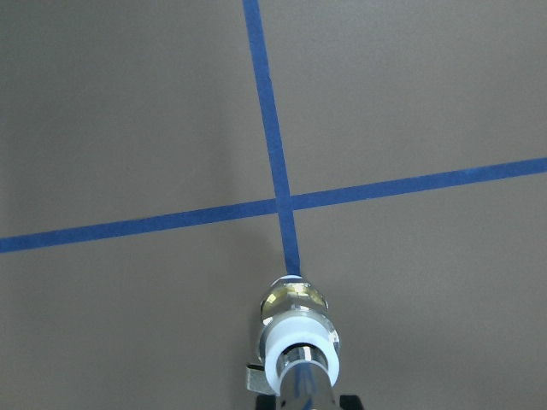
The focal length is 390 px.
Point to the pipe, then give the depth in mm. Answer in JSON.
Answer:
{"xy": [300, 386], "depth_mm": 157}

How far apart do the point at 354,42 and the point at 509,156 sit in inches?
5.02

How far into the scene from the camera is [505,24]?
25.3cm

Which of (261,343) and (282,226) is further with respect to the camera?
(282,226)

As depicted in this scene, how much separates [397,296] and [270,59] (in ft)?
0.59

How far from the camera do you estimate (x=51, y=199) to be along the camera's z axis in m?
0.26

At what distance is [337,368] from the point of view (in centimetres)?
19.1

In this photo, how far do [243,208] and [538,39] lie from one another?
0.728 feet

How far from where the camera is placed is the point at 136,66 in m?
0.25

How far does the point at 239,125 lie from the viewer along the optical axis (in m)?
0.26

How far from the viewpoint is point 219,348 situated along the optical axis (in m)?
0.27

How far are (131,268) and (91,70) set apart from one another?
13.2 centimetres

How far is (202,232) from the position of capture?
263mm

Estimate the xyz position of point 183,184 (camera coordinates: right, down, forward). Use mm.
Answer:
(-60, -13, 260)

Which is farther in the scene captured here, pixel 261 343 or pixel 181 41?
pixel 181 41

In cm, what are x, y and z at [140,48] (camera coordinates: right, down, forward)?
(-8.5, -10.0, 25.2)

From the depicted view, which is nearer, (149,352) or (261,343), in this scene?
(261,343)

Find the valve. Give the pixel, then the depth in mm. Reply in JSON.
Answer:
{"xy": [297, 340], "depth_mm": 188}

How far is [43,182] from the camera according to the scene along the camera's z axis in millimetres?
259
